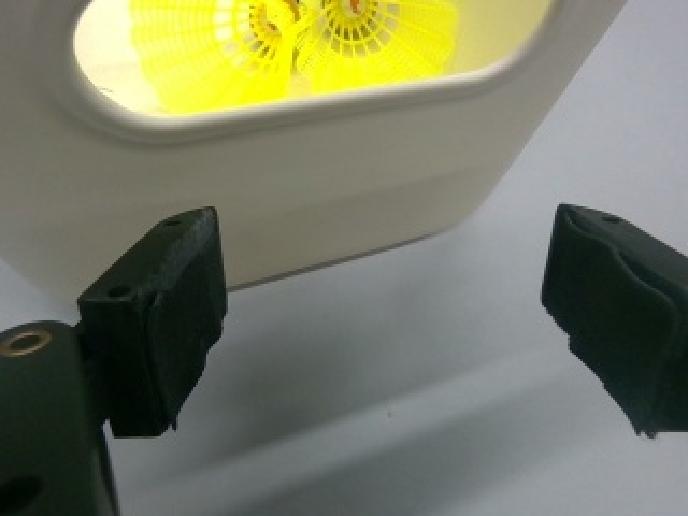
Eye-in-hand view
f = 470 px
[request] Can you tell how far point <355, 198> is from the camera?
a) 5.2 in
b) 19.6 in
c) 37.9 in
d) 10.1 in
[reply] a
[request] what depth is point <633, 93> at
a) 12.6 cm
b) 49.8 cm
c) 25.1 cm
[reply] c
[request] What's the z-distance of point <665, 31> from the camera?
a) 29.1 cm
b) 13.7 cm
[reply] a
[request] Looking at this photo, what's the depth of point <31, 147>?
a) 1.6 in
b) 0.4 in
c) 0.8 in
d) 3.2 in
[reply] d
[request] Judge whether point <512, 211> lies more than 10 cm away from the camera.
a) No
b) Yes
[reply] b
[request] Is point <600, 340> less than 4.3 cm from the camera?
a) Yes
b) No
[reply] b
